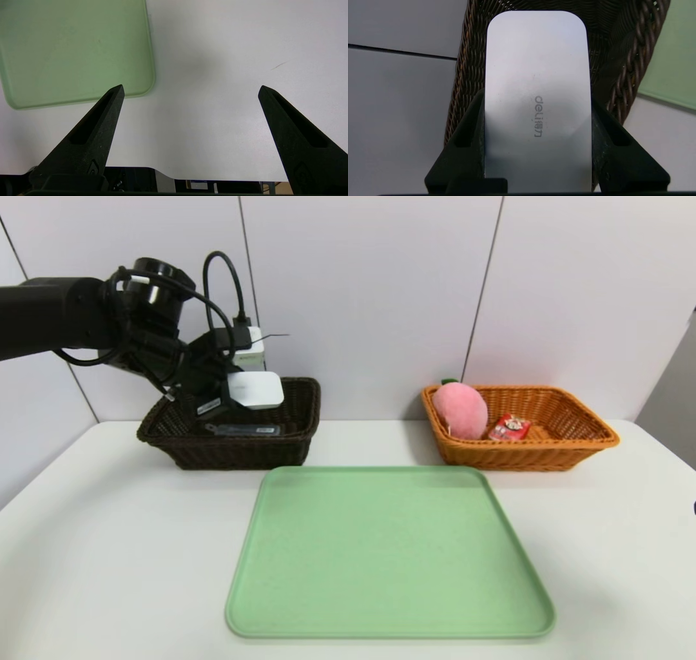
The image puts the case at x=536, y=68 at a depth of 103 millimetres.
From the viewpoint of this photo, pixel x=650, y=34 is 122 millimetres away.
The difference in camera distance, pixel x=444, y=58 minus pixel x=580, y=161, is 127 millimetres.
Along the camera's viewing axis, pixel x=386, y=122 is 202 millimetres out.
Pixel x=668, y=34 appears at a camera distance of 194 millimetres.
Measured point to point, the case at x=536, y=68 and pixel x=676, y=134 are 201 millimetres apart.
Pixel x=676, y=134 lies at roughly 198 millimetres from the camera.
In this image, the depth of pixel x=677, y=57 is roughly 192 millimetres.
